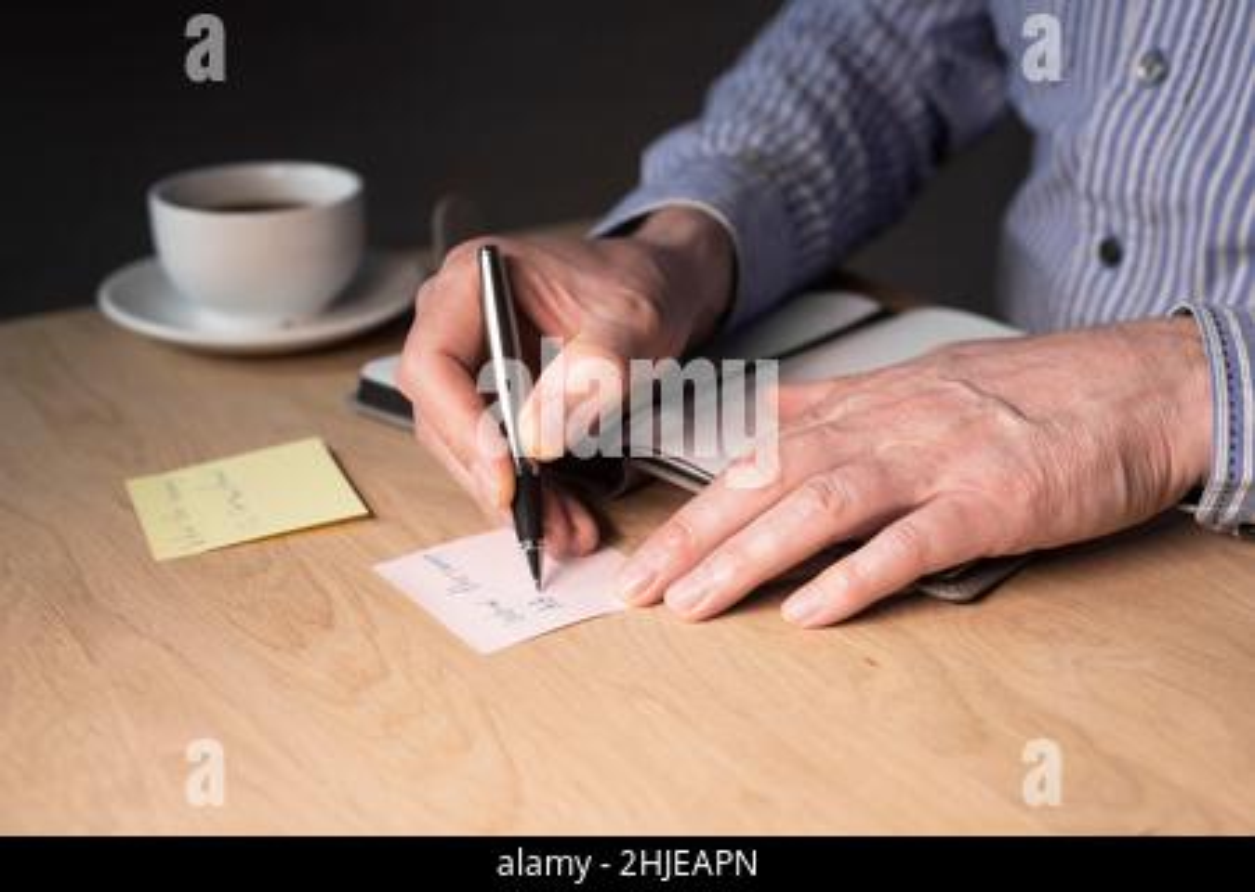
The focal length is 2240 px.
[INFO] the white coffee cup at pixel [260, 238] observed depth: 982 mm
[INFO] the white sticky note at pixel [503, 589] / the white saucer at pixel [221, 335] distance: 261 mm
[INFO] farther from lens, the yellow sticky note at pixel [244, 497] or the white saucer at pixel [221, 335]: the white saucer
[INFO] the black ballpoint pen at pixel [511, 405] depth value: 815 mm
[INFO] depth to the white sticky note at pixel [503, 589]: 772 mm
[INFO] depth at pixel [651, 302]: 892 mm
